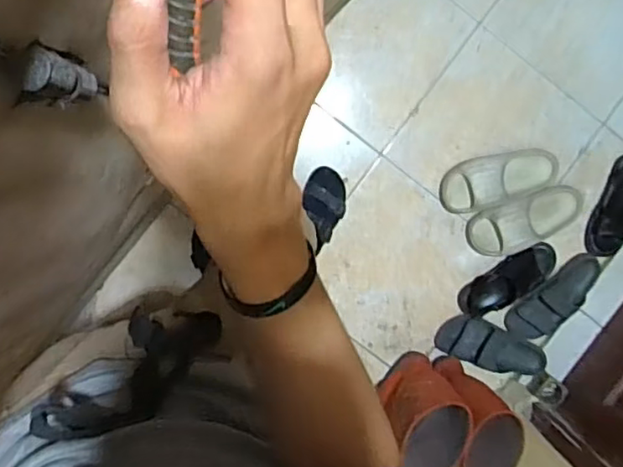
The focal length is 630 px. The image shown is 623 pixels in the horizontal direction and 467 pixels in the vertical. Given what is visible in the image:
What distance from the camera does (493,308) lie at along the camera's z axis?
1601mm

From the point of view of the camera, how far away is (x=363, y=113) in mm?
1549

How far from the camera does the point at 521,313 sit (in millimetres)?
1600

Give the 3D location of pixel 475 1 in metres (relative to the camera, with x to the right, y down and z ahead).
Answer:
(0.413, -0.582, 1.512)

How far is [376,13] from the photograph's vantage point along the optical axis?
1504mm

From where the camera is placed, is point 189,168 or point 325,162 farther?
point 325,162

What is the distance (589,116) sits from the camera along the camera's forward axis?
158.2 centimetres

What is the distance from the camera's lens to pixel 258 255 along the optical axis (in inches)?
12.22

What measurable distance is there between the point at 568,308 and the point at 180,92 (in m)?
1.576

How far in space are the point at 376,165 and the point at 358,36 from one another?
1.059 ft

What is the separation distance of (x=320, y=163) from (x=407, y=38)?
1.247 feet

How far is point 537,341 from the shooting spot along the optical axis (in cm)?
161.8

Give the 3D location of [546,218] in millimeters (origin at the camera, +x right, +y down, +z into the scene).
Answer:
(579, -40, 1526)

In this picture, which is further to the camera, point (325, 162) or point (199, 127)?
point (325, 162)

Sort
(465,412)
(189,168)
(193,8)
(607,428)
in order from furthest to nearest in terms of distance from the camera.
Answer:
(607,428) → (465,412) → (189,168) → (193,8)

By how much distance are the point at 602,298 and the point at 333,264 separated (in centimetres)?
71.4

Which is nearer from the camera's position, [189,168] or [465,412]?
[189,168]

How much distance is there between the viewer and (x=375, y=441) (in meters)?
0.412

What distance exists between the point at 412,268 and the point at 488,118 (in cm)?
42.6

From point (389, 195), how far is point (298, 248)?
49.26 inches

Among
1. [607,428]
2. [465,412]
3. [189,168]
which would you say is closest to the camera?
[189,168]

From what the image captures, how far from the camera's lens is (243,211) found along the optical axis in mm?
295

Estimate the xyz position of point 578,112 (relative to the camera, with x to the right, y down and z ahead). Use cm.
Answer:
(68.9, -31.3, 157.6)
